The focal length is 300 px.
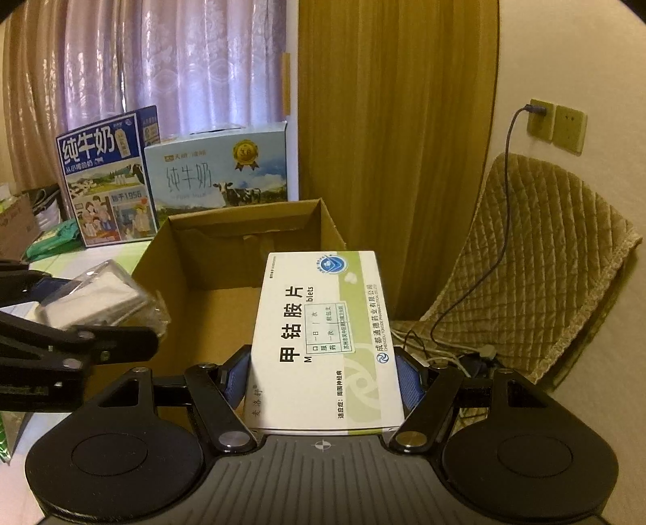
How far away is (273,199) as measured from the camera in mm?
548

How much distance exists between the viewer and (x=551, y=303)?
0.438 m

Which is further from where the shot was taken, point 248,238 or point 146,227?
point 146,227

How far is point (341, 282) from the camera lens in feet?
0.531

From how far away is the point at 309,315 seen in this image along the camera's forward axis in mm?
146

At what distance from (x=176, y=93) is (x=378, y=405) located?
1598 mm

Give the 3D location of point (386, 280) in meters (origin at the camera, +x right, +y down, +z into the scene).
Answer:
(0.193, 0.002, 0.890)

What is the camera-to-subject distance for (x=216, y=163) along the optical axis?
497 millimetres

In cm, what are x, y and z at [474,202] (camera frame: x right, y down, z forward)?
(43.6, -21.8, 76.5)

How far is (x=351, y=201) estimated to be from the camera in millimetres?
725

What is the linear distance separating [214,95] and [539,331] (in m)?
1.509

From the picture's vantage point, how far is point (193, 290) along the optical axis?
43.4 centimetres

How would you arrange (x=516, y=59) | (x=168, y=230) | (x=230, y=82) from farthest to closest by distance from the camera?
(x=230, y=82), (x=516, y=59), (x=168, y=230)

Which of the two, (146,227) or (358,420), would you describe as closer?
(358,420)

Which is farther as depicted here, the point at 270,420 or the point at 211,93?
the point at 211,93

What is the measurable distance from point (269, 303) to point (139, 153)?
509 millimetres

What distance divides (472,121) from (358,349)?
0.754 metres

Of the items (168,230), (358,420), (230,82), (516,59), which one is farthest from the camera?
(230,82)

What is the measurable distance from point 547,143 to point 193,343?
750mm

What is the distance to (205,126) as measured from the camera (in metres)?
1.264

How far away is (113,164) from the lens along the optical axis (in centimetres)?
46.3

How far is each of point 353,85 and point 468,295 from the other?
56.9 cm

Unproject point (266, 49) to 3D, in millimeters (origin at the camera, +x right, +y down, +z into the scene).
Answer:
(-248, -1038, 1063)
